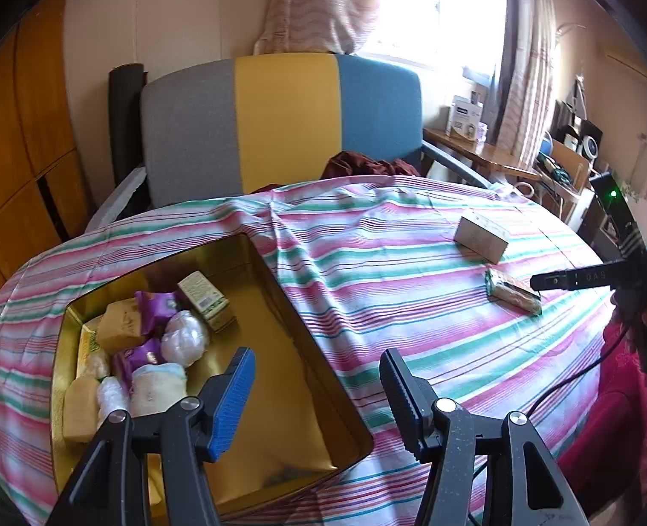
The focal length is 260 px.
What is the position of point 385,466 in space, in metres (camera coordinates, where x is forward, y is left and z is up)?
(0.166, -0.054, -0.169)

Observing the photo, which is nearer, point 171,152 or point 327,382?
point 327,382

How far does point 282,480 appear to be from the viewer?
0.155 meters

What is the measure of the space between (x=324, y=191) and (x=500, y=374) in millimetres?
467

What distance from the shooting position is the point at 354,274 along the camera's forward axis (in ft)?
1.108

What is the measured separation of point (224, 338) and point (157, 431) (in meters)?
0.211

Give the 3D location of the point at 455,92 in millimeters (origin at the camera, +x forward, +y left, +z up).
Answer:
(1165, -785, 1027)

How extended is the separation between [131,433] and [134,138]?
1.138 m

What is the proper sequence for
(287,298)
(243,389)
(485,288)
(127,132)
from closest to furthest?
(243,389) → (287,298) → (485,288) → (127,132)

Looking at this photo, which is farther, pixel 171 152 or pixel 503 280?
pixel 171 152

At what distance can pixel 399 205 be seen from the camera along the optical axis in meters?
0.487

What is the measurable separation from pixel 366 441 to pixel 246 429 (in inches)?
4.14

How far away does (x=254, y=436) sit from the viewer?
0.602 ft

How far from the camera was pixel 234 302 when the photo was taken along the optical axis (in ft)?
0.972

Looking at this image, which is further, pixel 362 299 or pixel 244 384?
pixel 362 299

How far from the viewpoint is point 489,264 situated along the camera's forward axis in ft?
1.278

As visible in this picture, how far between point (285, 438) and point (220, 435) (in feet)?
0.504

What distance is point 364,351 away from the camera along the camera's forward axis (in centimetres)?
24.6

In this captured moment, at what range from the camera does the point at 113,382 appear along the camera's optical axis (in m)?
0.168

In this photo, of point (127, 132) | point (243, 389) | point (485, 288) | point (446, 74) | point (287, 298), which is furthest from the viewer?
point (446, 74)

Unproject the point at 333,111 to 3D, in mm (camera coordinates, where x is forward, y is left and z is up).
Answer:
(865, -42, 569)

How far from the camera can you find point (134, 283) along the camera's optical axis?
26.6cm

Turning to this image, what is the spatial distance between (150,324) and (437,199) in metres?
0.569
